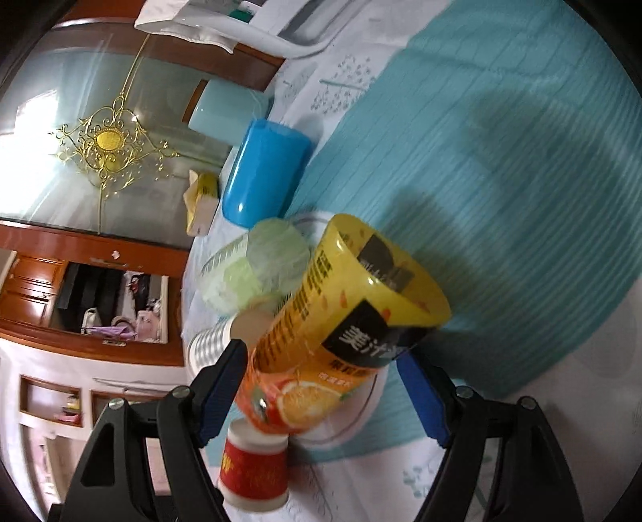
1. From this vantage point, how far off is the spot at pixel [461, 206], in cm?
10.5 cm
2. Compute the norm of the vector from the spot at pixel [372, 324] to the spot at pixel [261, 235]. Give it in cm.
11.2 cm
3. Distance of the spot at pixel [261, 235] from the lens, in cm?
16.4 cm
4. Work out how far the spot at pixel [372, 324] is from the camera's viewpoint. Give it in cm.
7.8 cm
5. Judging by depth only, is the spot at pixel [138, 130] nearer to the viewer than the spot at pixel [240, 359]?
no
6. What is the true 3D distance from the spot at pixel [342, 407] to the spot at pixel [461, 206], in cm?
14.1 cm
7. For the log: distance between the spot at pixel [378, 71] and the spot at pixel [138, 130], in cm?
56.1 cm
8. Guess how far the spot at pixel [342, 407] is from the lens. Give it in cm.
14.7 cm
